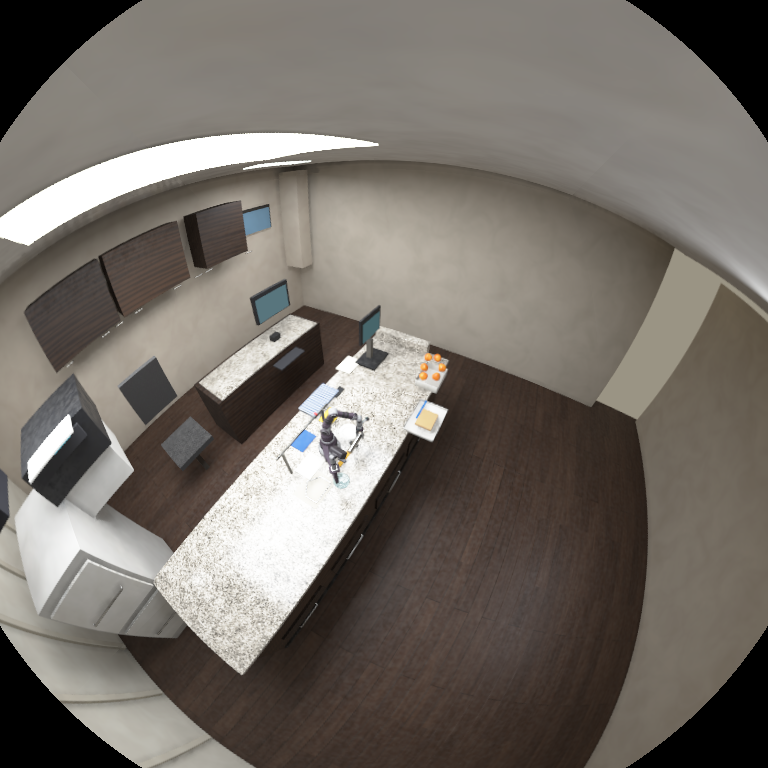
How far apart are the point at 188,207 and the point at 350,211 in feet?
7.750

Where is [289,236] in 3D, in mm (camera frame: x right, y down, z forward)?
(-1587, -2478, 3950)

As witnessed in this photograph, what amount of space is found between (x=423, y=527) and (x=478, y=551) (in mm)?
596

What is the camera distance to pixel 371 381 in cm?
252.8

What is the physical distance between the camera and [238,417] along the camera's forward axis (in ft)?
8.887

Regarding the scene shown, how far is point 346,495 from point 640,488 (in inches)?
157.13

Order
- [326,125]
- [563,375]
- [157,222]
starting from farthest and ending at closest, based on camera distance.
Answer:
[563,375] > [157,222] > [326,125]

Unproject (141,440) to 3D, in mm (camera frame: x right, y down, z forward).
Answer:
(-3395, 791, 2710)

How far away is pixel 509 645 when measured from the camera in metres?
1.427

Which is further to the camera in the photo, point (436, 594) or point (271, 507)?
point (436, 594)

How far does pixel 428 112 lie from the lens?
1.560ft

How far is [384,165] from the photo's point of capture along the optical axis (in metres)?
2.889

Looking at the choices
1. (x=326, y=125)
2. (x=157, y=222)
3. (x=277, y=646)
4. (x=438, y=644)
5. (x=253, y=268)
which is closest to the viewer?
(x=326, y=125)

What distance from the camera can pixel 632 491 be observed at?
2.426 meters

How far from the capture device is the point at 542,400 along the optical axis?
3.625 m

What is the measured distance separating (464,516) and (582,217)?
11.807 ft

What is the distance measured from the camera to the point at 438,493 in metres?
2.610

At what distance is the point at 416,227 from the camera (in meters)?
3.323

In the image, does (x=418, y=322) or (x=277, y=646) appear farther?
(x=418, y=322)

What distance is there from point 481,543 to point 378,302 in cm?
379.8

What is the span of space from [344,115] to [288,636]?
111.61 inches

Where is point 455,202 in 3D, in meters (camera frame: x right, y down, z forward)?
(0.905, -2.298, 2.857)

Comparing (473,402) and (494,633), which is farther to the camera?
(473,402)
